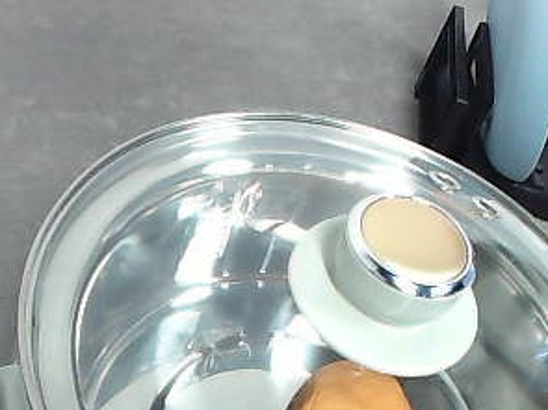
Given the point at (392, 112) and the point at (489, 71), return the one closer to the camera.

the point at (489, 71)

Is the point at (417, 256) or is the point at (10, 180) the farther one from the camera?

the point at (10, 180)

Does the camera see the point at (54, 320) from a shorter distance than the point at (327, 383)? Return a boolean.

true

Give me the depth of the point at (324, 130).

around 38.9 cm

